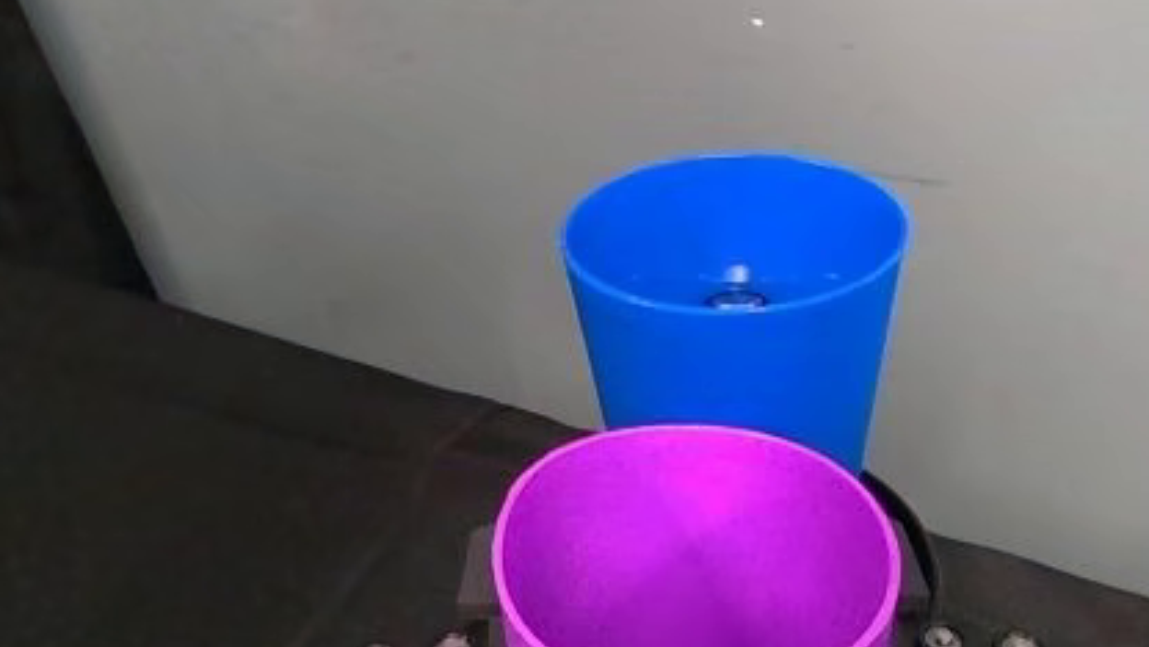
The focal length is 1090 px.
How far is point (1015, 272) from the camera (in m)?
0.636
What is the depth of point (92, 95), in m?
0.958
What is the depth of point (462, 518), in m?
0.379
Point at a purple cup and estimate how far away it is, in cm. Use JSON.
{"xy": [694, 576], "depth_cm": 15.6}
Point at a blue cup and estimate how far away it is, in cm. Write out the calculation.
Position in the image: (741, 313)
Edge pixels: (567, 269), (888, 324)
Size in the image = sqrt((888 - 567)^2 + (324 - 269)^2) = 326 px
True size: about 5.8 cm
Distance from the camera = focal length * true size / size in the image = 1090 * 5.8 / 326 = 19.4 cm
